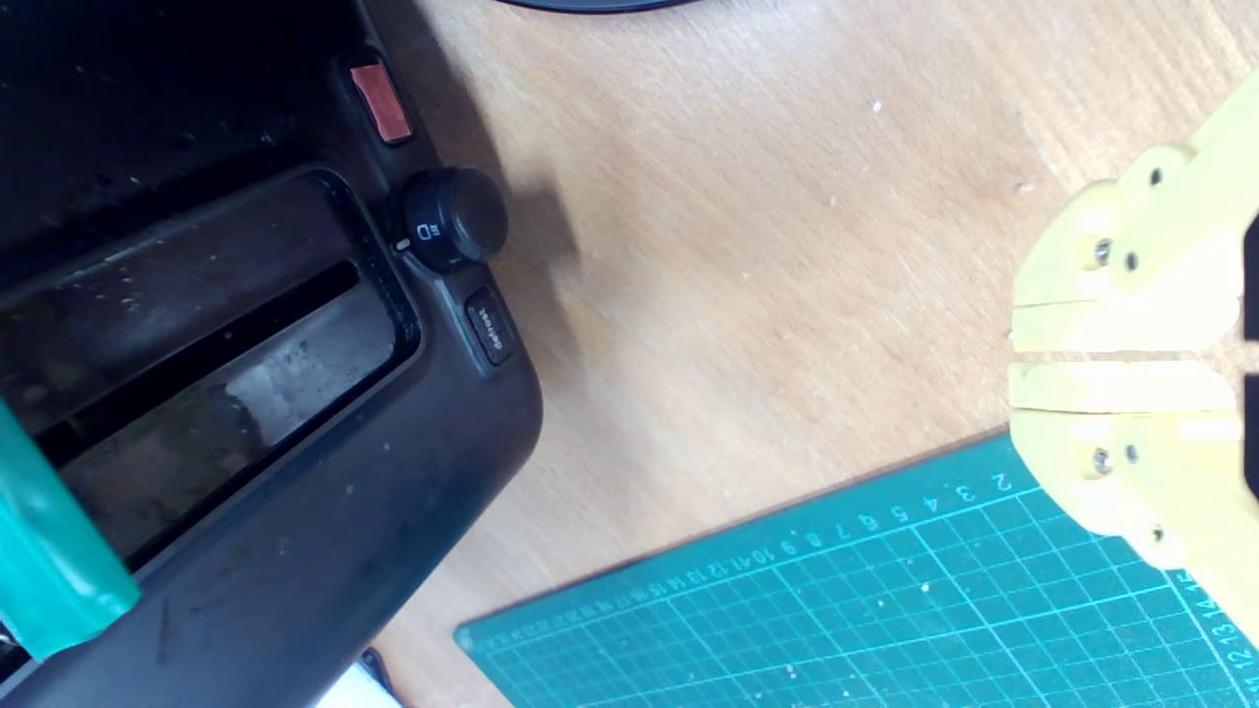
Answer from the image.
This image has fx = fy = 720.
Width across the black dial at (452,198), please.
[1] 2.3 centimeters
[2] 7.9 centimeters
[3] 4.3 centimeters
[3]
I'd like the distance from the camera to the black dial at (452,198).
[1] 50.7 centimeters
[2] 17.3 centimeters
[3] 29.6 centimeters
[3]
